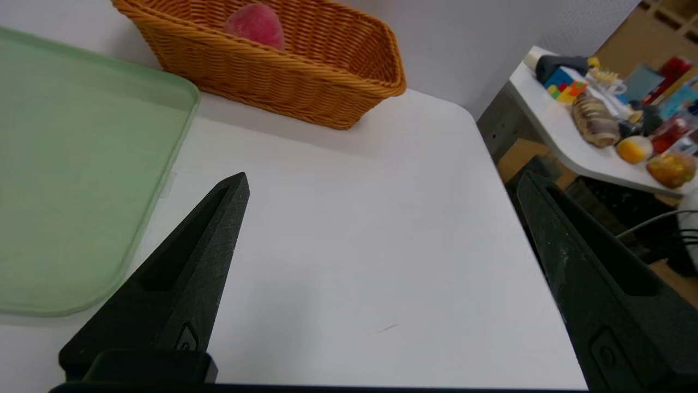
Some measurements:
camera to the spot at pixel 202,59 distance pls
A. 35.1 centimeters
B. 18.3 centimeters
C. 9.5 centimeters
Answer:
A
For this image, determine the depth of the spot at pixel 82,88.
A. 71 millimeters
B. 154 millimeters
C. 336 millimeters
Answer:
C
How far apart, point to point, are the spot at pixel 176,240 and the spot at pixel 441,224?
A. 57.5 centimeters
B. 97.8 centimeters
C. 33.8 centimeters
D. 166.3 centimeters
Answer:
C
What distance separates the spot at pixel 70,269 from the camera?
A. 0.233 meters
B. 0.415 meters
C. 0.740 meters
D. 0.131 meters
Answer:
A
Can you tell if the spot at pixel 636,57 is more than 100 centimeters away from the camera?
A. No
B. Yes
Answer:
B
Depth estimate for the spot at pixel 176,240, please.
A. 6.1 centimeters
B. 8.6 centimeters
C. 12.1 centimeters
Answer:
B
